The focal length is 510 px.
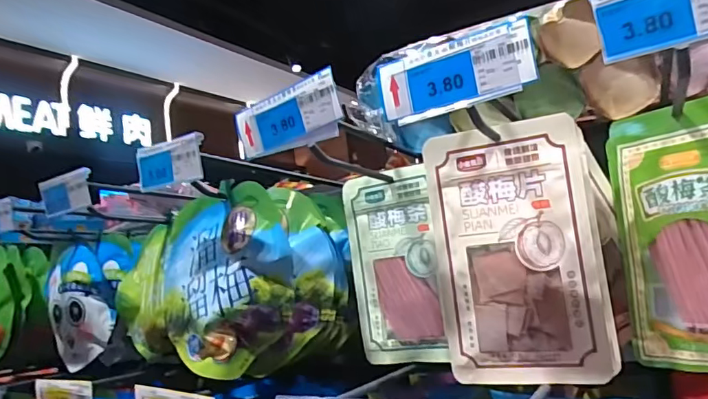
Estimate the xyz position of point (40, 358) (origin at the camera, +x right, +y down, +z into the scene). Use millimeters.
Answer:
(-669, 338, 1086)

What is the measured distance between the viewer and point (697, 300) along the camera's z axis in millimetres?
357

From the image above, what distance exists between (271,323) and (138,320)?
0.902ft

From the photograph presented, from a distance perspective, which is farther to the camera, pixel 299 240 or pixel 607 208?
pixel 299 240

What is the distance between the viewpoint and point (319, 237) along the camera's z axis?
516mm

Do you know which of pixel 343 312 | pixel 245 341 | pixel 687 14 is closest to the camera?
pixel 687 14

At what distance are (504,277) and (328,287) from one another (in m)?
0.188

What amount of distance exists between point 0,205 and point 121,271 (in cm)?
17.0

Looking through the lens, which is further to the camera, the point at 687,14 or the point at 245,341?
the point at 245,341

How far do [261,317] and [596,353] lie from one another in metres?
0.274

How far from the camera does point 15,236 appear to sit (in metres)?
0.828

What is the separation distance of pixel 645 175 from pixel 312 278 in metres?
0.304

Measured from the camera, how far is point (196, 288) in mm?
492

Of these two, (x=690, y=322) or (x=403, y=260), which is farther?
(x=403, y=260)

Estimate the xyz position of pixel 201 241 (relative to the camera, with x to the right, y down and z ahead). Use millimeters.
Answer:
(-153, 42, 511)

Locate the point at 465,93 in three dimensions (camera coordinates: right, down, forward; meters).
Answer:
(0.070, -0.066, 0.320)

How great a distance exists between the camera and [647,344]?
0.390m

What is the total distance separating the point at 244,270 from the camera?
1.527 feet

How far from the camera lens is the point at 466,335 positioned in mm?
390

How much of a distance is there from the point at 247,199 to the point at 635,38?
1.156ft

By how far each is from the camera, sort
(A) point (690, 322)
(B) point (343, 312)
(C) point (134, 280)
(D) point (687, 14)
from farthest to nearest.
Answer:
(C) point (134, 280)
(B) point (343, 312)
(A) point (690, 322)
(D) point (687, 14)

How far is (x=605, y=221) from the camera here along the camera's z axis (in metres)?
0.441

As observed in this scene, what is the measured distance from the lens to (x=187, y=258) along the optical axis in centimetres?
51.8
